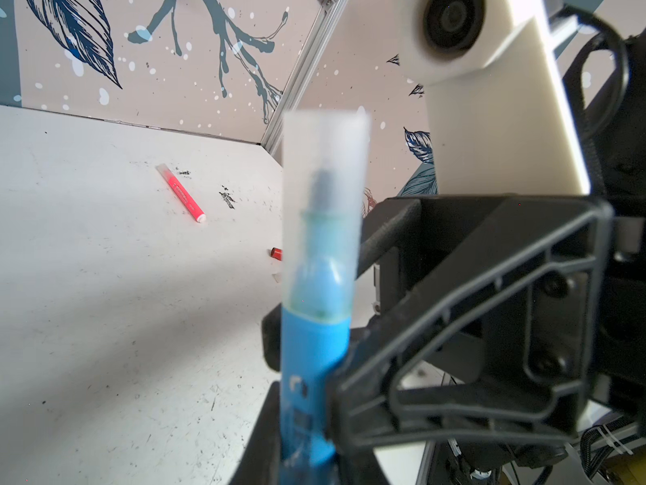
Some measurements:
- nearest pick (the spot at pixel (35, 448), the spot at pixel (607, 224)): The spot at pixel (607, 224)
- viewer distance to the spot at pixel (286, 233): 5.3 cm
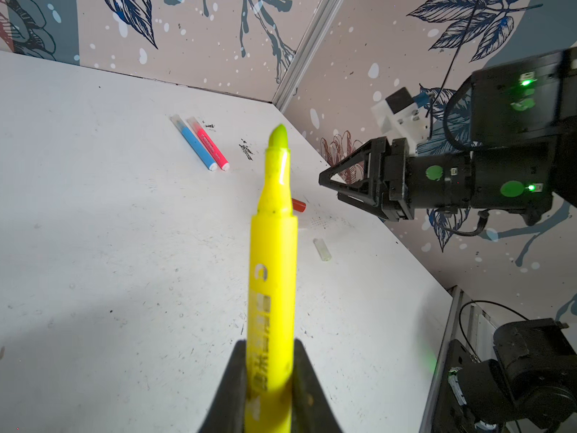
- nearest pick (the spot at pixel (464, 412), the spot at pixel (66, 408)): The spot at pixel (66, 408)
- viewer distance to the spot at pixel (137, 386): 18.8 cm
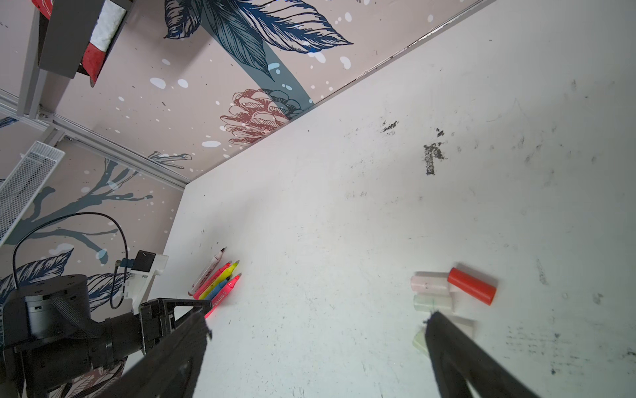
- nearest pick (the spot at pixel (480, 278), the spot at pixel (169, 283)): The spot at pixel (480, 278)
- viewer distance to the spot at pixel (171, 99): 58.2 cm
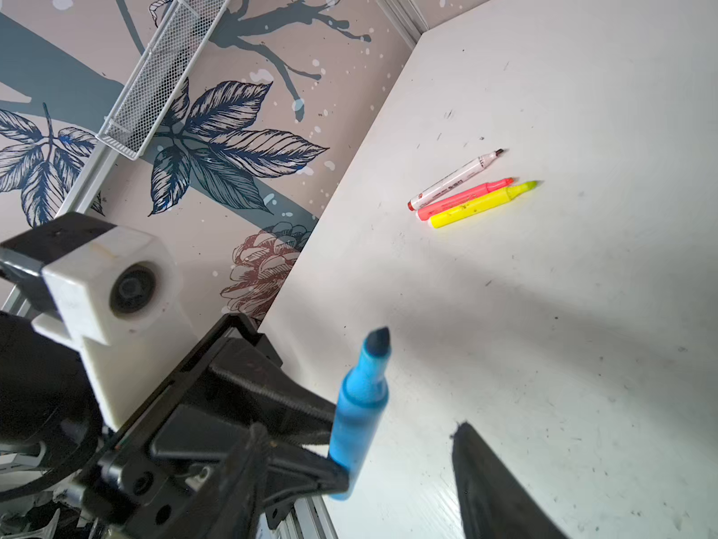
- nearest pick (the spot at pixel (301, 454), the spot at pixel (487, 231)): The spot at pixel (301, 454)
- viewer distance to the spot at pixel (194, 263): 62.9 cm
